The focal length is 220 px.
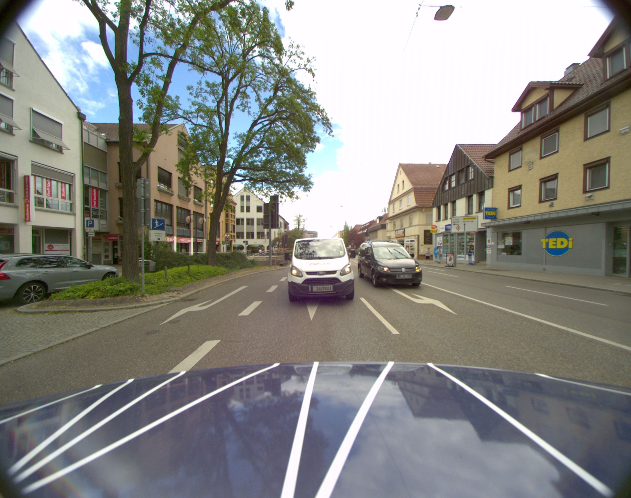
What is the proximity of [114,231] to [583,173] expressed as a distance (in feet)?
111

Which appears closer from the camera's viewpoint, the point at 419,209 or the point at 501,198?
the point at 501,198

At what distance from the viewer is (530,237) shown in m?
14.3

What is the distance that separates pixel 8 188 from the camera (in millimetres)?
13446

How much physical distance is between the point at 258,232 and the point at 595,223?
52.9 meters

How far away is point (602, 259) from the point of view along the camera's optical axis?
1065 cm

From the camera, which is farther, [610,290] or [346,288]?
[610,290]

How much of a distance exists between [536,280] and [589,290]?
225 cm

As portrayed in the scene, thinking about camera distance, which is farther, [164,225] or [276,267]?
[276,267]

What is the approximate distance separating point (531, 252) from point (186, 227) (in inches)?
1264

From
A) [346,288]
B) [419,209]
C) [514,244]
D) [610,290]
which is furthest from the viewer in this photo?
[419,209]

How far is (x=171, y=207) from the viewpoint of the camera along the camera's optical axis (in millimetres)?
23612

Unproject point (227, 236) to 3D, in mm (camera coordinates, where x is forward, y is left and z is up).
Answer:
(32571, 13152, 2242)

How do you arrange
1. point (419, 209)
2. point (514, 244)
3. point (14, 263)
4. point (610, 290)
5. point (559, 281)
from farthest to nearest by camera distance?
point (419, 209), point (514, 244), point (559, 281), point (610, 290), point (14, 263)

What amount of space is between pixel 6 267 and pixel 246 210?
4989 cm

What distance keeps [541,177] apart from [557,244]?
14.1 ft

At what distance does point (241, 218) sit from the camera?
2169 inches

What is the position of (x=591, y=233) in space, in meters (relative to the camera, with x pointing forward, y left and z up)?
(11.14, -13.82, 0.91)

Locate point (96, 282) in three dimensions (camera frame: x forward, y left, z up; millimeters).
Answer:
(9497, 9463, -1350)

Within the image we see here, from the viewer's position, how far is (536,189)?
1395 cm

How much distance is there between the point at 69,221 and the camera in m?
16.0

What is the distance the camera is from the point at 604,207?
9.92 metres

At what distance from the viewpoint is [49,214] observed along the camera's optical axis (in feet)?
48.7
